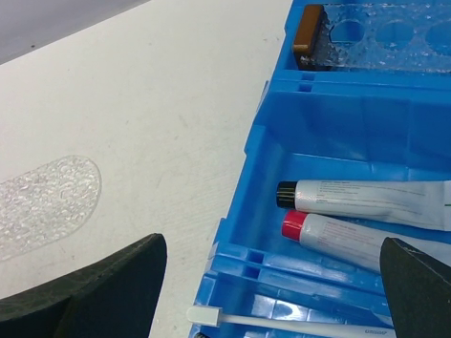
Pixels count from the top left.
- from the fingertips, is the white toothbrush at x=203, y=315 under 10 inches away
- yep
